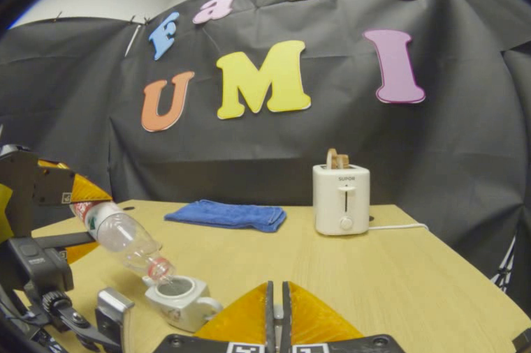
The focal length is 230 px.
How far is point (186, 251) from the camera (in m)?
0.446
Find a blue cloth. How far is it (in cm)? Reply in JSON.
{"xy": [212, 213], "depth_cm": 66.8}
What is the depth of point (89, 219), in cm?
20.4
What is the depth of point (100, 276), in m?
0.300
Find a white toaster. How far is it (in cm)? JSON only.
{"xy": [339, 184], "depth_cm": 47.9}
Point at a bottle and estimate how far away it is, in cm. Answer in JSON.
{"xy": [116, 231], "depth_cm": 19.7}
